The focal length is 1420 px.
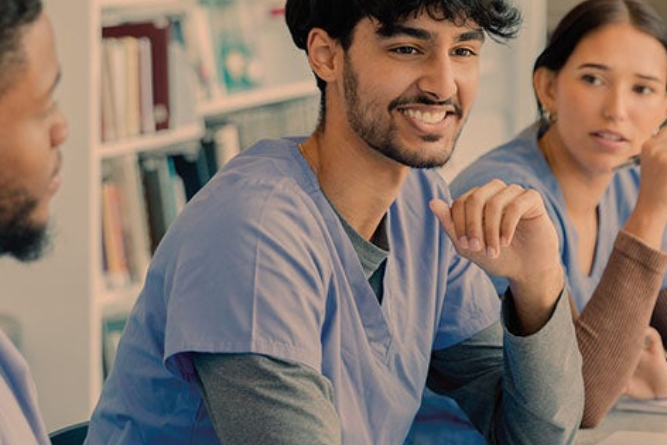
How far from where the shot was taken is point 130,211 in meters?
3.54

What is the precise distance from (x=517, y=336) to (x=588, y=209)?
2.11 ft

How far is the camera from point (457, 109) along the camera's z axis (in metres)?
1.63

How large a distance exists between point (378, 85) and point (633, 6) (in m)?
0.81

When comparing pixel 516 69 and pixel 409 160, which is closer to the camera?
pixel 409 160

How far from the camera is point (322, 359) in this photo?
151 cm

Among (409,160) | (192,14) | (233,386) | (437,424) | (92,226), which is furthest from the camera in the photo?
(192,14)

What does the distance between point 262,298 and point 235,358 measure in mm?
65

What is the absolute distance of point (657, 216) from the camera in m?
2.05

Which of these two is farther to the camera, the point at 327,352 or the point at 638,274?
the point at 638,274

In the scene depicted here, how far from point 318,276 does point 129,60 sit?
2.12m

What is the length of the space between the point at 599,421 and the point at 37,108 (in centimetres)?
122

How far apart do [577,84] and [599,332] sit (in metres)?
0.49

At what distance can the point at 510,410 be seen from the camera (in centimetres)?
175

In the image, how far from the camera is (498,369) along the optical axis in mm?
1804

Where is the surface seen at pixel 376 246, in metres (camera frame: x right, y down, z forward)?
(0.05, 0.03, 1.66)

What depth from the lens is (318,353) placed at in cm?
143

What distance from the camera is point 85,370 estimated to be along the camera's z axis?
3.24 meters

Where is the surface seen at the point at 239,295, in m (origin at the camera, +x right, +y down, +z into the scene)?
(-0.09, 0.07, 1.39)

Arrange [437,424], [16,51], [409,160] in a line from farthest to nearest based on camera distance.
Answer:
1. [437,424]
2. [409,160]
3. [16,51]

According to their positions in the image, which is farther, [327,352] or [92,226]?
[92,226]

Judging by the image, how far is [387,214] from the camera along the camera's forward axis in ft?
5.56

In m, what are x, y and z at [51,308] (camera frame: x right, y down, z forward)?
(-0.64, 0.20, 3.24)
